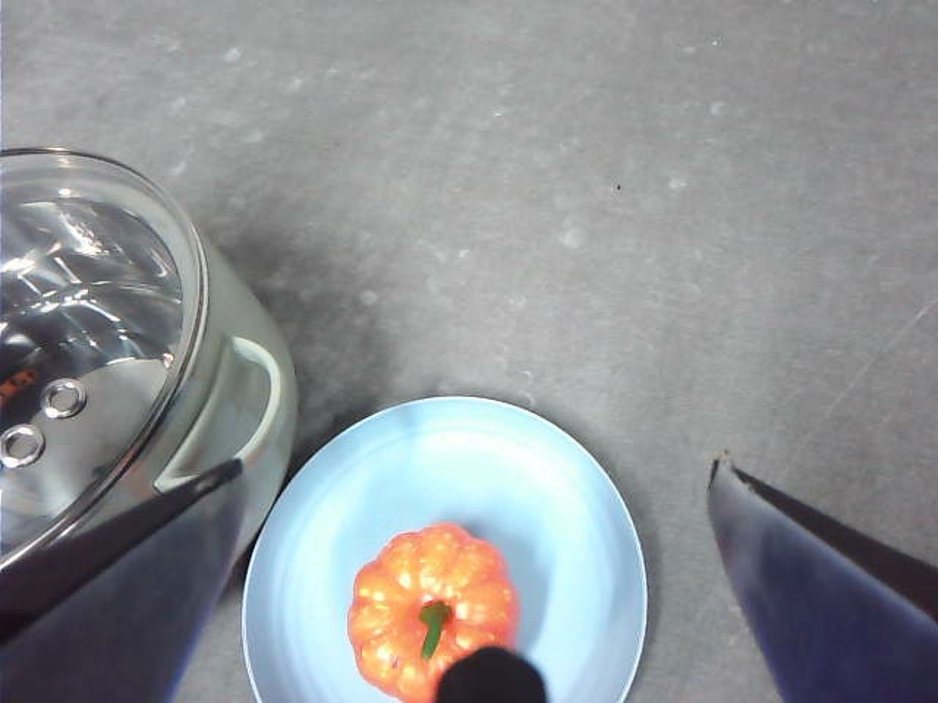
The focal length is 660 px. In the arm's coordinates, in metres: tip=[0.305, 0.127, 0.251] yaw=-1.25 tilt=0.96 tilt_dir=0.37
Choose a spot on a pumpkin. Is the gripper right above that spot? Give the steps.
Pumpkin: at (433, 607)
Where the gripper would land: (505, 647)
Gap right in the image ≈ -0.031 m
Gap up in the image ≈ 0.015 m
Image right, in the arm's axes = (cos(yaw), sin(yaw)) = (cos(-1.25), sin(-1.25)) = (0.315, -0.949)
Image up, in the arm's axes = (-sin(yaw), cos(yaw)) = (0.949, 0.315)
Move = gap right × image right + gap up × image up = -0.031 × (0.315, -0.949) + 0.015 × (0.949, 0.315) = (0.004, 0.034) m
New position = tip + move = (0.305, 0.127) + (0.004, 0.034) = (0.309, 0.161) m
Distance to move = √(0.004² + 0.034²) = 0.034 m
Lined up (within 0.02 m)? 0.034 ≥ 0.02, so no
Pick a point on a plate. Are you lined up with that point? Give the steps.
Plate: at (543, 482)
Where the gripper would land: (505, 647)
Gap right in the image ≈ 0.020 m
Gap up in the image ≈ 0.090 m
Image right, in the arm's axes = (cos(yaw), sin(yaw)) = (cos(-1.25), sin(-1.25)) = (0.315, -0.949)
Image up, in the arm's axes = (-sin(yaw), cos(yaw)) = (0.949, 0.315)
Move = gap right × image right + gap up × image up = 0.020 × (0.315, -0.949) + 0.090 × (0.949, 0.315) = (0.092, 0.009) m
New position = tip + move = (0.305, 0.127) + (0.092, 0.009) = (0.397, 0.136) m
Distance to move = √(0.092² + 0.009²) = 0.092 m
Lined up (within 0.02 m)? 0.092 ≥ 0.02, so no
